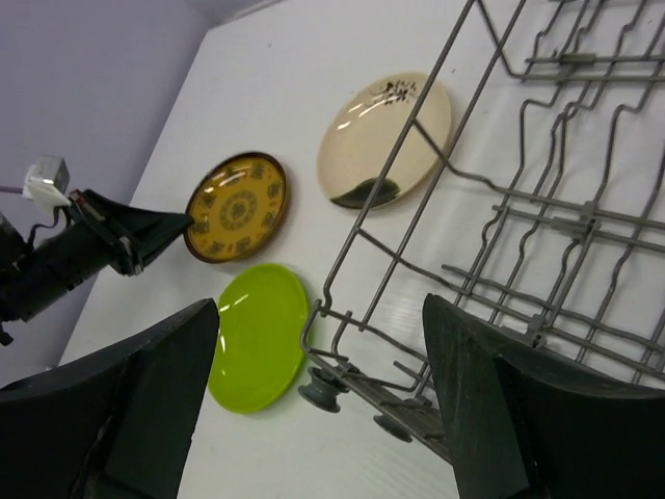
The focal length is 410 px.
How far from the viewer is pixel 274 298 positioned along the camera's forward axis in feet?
1.380

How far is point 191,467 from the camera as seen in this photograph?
421mm

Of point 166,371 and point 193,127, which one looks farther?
point 193,127

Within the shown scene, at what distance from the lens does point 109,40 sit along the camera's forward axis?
71.7 centimetres

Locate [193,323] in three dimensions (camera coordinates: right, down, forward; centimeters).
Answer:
(-4.3, 2.2, 12.4)

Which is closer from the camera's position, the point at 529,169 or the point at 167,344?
the point at 167,344

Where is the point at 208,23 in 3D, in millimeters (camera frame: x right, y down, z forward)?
(-259, -469, 834)

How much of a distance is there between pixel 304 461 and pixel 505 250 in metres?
0.234

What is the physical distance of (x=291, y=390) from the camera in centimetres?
37.4

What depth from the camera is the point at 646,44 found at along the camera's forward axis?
283 mm

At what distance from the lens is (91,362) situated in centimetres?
8.8

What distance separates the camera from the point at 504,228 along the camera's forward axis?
303 mm

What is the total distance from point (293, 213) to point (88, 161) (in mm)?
490

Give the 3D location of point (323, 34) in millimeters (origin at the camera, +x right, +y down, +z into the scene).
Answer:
(-15, -292, 547)

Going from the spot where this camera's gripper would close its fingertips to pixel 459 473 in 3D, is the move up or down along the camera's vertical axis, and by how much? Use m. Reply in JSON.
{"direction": "down", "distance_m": 0.040}

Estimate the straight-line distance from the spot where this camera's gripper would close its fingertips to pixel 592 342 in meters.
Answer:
0.188

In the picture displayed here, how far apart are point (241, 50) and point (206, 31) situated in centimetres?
21.0

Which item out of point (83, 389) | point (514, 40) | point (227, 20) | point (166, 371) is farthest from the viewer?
point (227, 20)

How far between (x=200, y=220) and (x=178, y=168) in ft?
0.683

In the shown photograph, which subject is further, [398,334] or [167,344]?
[398,334]

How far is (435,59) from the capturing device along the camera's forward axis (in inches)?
15.87

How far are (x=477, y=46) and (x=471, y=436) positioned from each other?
0.377 meters

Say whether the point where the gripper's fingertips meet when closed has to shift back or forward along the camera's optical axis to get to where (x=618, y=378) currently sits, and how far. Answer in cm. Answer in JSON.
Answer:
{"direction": "forward", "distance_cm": 8.1}

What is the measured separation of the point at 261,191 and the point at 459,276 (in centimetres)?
26.8

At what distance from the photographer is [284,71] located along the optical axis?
22.66 inches

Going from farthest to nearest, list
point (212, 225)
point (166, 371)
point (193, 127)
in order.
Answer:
point (193, 127) > point (212, 225) > point (166, 371)

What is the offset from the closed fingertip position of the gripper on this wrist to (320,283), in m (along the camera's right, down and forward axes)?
(-0.008, 0.010, 0.248)
